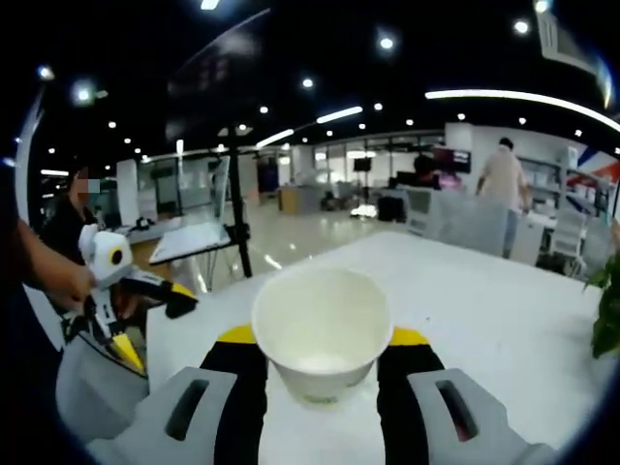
Input: Estimate the distance between the camera and the spot at pixel (383,168).
Output: 5696 mm
Input: Estimate the distance between the camera and the tripod at (242,233).
Output: 715 mm
Input: Estimate the distance between the camera and the upright paper cup at (322,315).
Output: 120 mm
Input: Estimate the distance between the camera and the spot at pixel (482,231).
Output: 743 mm
Input: Estimate the distance between the camera and the spot at pixel (366,134).
Output: 5452 mm
Input: Estimate the distance between the camera and the table at (483,300).
Output: 428 mm
Input: Guess how far the spot at pixel (368,143) is from the lens.
Output: 5621 mm
Input: The spot at pixel (439,101) or the spot at pixel (433,256), farther from camera?
Output: the spot at pixel (439,101)
